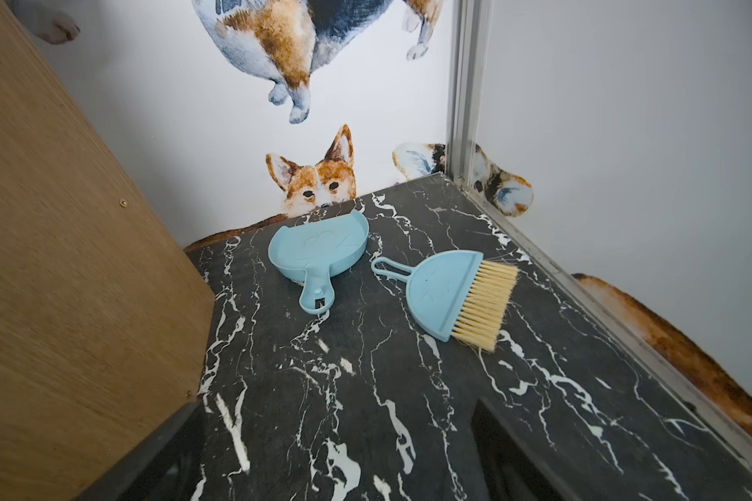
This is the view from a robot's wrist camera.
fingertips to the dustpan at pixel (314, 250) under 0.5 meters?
yes
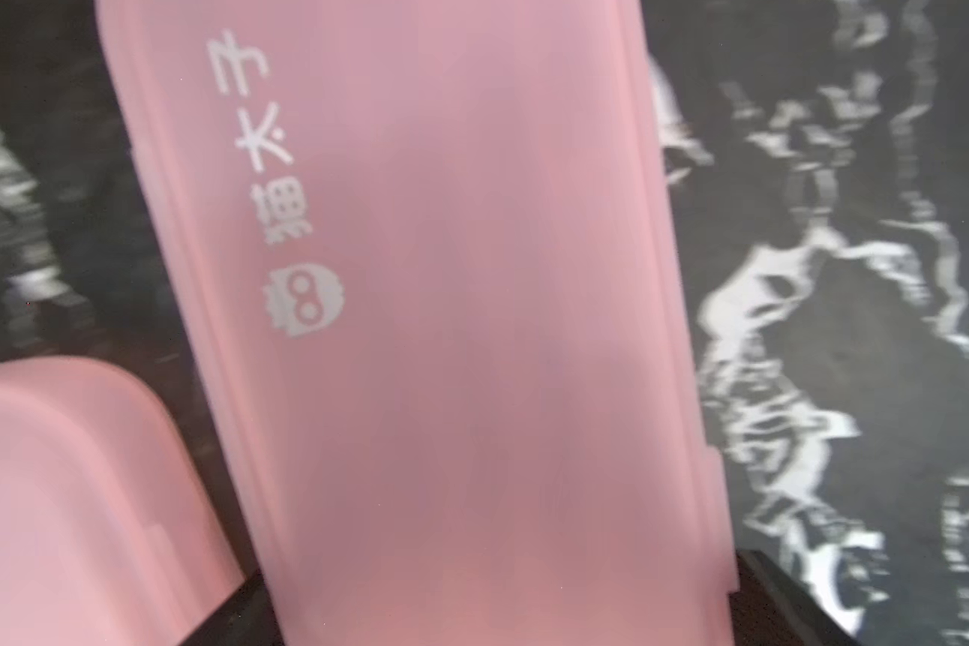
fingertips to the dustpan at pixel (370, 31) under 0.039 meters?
no
